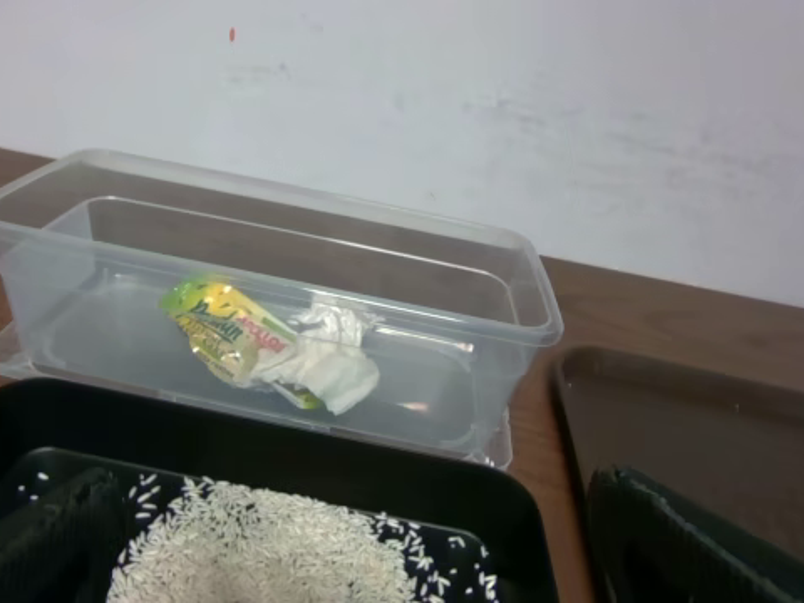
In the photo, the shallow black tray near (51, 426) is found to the left of the gripper.
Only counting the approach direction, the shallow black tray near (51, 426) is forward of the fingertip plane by 15.3 cm.
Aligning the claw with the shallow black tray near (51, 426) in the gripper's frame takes 15.7 cm to the left and 11.0 cm down.
